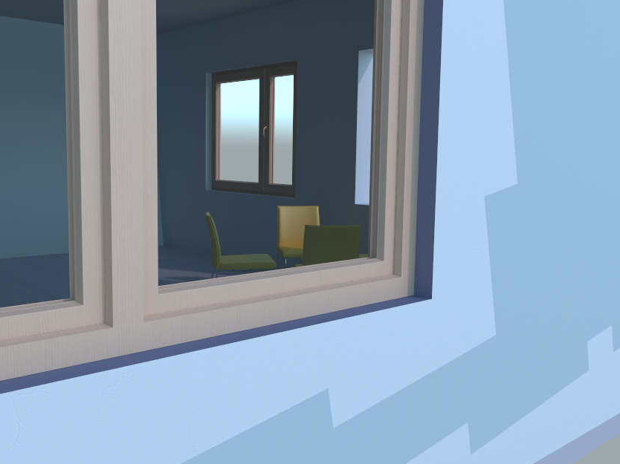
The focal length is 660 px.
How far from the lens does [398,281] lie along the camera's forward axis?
76.4 inches

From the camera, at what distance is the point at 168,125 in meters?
7.66

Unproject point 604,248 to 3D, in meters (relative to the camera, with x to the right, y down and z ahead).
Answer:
(1.20, 0.07, 2.72)

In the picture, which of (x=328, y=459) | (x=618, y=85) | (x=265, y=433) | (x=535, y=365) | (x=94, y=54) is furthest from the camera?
(x=618, y=85)

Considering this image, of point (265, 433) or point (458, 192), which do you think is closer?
point (265, 433)

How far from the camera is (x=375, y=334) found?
179cm

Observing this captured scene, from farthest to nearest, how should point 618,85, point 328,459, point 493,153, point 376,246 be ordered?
1. point 618,85
2. point 493,153
3. point 376,246
4. point 328,459

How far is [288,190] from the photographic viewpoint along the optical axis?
20.5 ft

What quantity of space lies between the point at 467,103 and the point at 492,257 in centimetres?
51

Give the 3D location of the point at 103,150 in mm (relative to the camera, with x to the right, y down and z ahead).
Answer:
(-411, -163, 1301)

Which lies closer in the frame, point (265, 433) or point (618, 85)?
point (265, 433)

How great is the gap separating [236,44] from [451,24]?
16.5ft

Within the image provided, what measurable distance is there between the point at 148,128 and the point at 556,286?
5.63 feet

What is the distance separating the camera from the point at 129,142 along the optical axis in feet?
4.31

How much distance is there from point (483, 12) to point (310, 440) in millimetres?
1330

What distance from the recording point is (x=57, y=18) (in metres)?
6.81

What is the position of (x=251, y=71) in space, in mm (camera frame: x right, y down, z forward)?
(-582, -1600, 6536)

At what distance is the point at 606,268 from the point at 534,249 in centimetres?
62

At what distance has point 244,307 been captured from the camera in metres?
1.56

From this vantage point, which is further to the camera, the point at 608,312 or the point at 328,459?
the point at 608,312

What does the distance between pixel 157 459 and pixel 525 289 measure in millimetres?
1454

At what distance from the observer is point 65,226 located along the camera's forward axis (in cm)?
714

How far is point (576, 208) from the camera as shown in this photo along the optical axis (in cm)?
251
